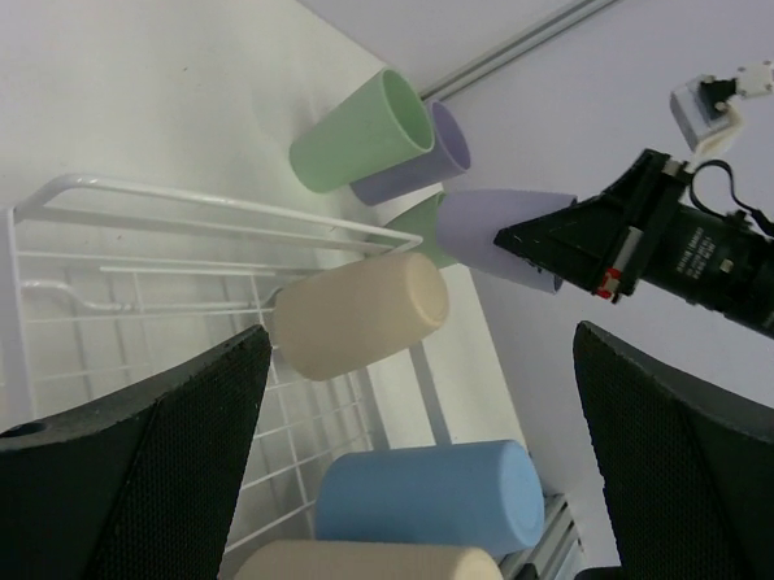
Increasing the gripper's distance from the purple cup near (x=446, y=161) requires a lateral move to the left.
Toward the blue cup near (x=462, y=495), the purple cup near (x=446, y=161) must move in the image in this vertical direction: down.
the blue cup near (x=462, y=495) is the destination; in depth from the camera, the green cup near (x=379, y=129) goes closer
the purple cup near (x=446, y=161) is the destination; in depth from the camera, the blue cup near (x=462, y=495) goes farther
